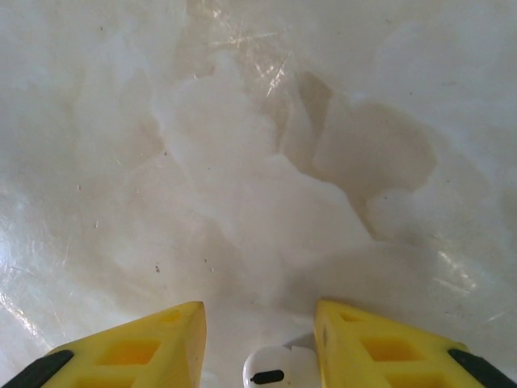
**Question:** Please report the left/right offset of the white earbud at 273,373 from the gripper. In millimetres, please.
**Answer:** Right by 3 millimetres

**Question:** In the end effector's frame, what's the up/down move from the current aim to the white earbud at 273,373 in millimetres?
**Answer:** Down by 11 millimetres

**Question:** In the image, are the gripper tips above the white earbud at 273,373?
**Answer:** Yes

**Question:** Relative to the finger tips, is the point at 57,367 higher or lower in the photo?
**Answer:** Lower

